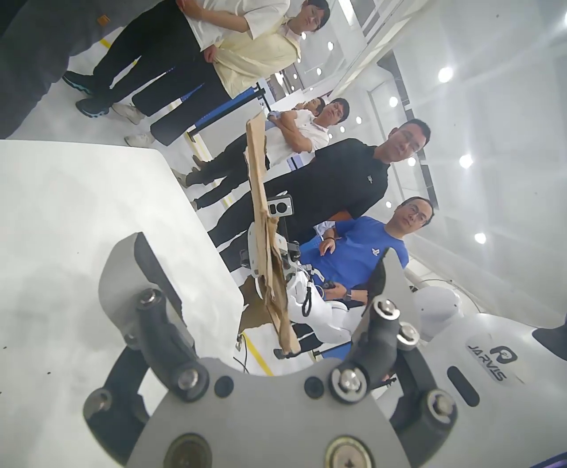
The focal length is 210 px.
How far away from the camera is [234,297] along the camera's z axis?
0.744 meters

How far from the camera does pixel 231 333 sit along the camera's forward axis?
24.56 inches

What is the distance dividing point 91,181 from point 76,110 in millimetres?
1352

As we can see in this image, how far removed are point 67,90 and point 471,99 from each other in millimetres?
4230

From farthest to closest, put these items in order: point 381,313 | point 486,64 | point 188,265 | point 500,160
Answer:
point 500,160 → point 486,64 → point 188,265 → point 381,313

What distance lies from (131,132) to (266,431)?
7.014 feet

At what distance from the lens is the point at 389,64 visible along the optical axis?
11.535ft

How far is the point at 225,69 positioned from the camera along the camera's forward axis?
141.6 cm

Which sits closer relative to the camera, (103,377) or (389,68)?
(103,377)

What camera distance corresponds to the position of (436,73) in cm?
281.4

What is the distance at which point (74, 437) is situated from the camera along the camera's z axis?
19.5cm

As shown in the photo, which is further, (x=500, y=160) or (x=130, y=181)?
(x=500, y=160)

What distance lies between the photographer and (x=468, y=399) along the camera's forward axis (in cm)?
29.1

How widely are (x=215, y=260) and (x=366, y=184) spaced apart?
0.908m

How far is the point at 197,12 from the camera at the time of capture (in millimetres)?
1053

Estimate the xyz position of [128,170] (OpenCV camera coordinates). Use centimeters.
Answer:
(-32.5, -15.2, 47.0)

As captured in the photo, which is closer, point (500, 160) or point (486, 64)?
point (486, 64)

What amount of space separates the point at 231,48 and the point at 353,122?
4.578m

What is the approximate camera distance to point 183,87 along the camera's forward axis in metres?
1.492

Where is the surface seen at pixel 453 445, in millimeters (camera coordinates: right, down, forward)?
(270, 307, 273)

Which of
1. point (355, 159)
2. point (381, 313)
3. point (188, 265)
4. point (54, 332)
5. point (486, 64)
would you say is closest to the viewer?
point (381, 313)

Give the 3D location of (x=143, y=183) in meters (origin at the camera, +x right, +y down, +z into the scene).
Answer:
(-0.310, -0.131, 0.507)

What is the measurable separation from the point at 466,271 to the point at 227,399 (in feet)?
17.930
